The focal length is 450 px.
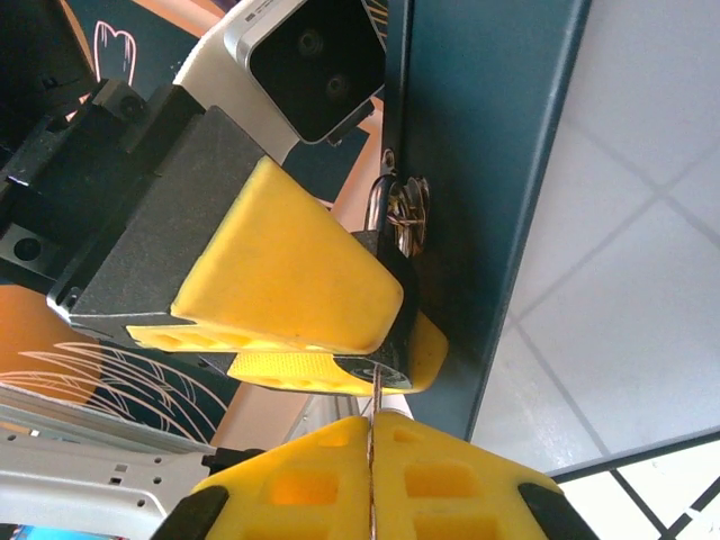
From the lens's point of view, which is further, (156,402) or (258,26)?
(156,402)

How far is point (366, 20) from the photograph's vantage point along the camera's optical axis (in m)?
0.142

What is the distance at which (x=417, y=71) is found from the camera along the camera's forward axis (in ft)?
0.344

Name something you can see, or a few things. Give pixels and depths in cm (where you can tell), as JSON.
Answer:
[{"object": "white tiled worktop", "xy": [641, 281]}, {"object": "key", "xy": [376, 393], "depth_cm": 9.8}, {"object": "silvery shackle", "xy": [386, 214], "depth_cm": 10.4}, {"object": "dark blue box wall", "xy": [484, 158], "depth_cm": 8.4}, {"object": "padlock", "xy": [395, 333], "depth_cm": 9.3}]

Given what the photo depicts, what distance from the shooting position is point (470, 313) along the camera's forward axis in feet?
0.329

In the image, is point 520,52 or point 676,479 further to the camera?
point 676,479

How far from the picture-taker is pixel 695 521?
18.2cm

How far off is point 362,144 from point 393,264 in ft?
1.668

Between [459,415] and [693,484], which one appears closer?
[459,415]

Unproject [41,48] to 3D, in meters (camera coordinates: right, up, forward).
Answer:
(-0.108, 0.077, 0.149)

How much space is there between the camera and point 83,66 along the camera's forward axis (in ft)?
0.542

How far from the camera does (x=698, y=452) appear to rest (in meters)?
0.191

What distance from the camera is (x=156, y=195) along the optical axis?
0.099 meters

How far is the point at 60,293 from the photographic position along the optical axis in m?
0.109

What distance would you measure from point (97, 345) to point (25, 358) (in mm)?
102

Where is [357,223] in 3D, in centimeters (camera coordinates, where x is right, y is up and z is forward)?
(-0.3, 7.0, 60.8)

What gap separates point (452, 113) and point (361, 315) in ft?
0.153

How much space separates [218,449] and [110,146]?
0.335 meters
